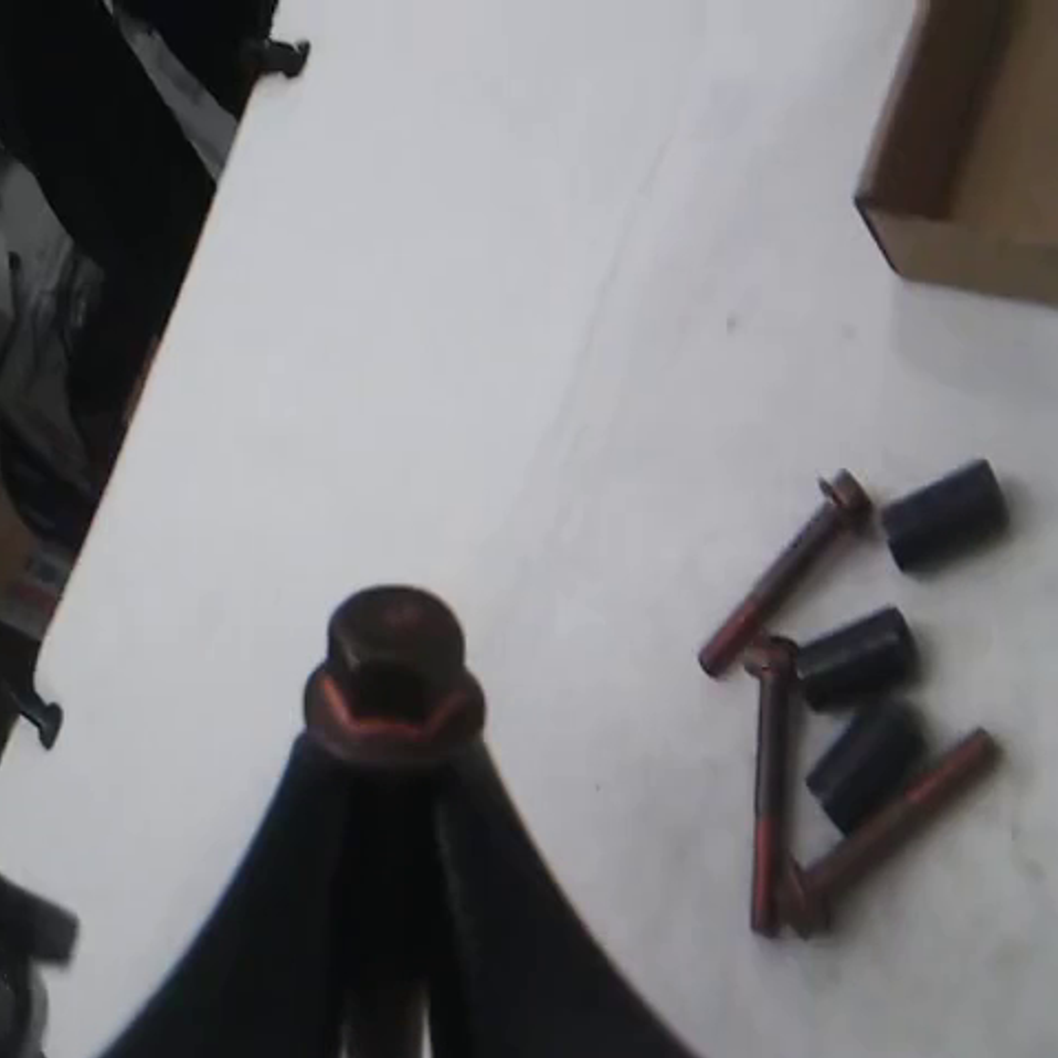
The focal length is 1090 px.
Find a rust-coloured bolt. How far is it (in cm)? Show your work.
Pixel: (844, 509)
Edge pixels: (699, 655), (858, 483)
Size in the image = sqrt((858 - 699)^2 + (655 - 483)^2) = 234 px
Physical size: about 7.2 cm
Distance = focal length * physical size / size in the image = 1090 * 7.2 / 234 = 33.5 cm
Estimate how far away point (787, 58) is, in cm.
43.9
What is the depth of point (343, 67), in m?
0.670
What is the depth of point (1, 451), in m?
1.498
